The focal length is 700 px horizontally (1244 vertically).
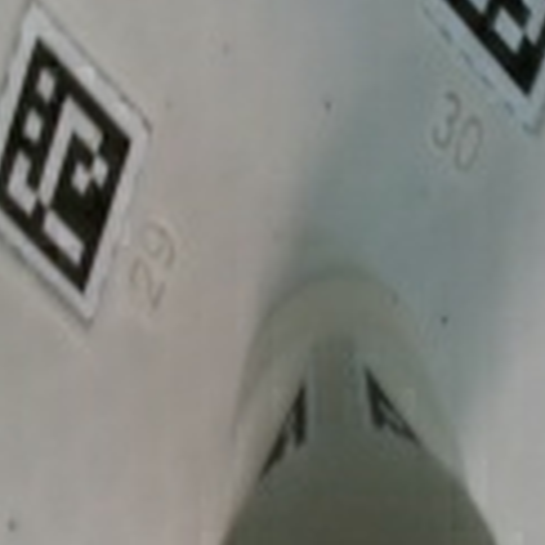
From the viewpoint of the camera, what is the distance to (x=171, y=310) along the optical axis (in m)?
0.150

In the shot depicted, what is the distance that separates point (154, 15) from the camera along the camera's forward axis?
5.64 inches

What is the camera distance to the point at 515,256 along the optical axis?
0.473ft

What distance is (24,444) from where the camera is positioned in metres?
0.155

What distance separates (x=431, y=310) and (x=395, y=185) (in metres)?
0.017

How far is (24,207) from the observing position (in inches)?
5.86

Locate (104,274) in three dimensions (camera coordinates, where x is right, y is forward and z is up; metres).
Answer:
(-0.035, 0.150, 0.000)

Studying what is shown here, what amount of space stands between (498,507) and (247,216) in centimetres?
6.5

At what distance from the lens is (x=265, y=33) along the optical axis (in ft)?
0.467

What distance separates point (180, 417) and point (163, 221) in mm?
24

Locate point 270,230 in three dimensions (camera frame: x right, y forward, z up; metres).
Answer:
(0.000, 0.147, 0.005)

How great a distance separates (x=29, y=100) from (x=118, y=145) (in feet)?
0.059

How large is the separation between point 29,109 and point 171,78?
0.095ft

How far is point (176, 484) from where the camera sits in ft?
0.505

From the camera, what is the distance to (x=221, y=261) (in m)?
0.148

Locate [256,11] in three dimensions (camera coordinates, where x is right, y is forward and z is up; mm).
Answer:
(-3, 142, 29)

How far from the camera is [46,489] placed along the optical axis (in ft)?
0.510
